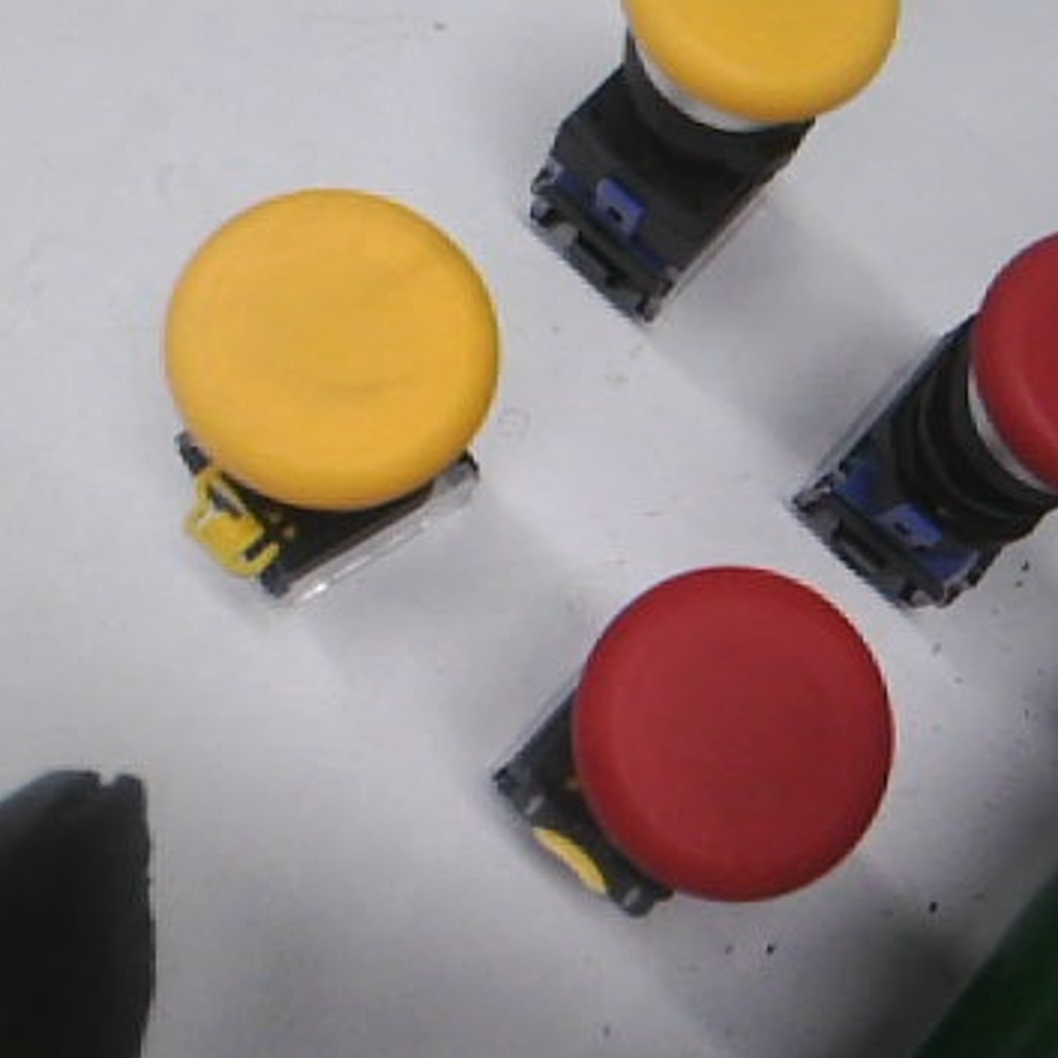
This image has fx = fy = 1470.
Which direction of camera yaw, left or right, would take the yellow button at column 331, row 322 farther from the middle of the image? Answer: Right
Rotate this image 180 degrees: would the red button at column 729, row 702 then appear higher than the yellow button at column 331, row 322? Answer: Yes
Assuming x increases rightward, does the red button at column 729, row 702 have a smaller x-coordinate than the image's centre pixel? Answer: No
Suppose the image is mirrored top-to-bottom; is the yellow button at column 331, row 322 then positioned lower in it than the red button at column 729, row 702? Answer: Yes
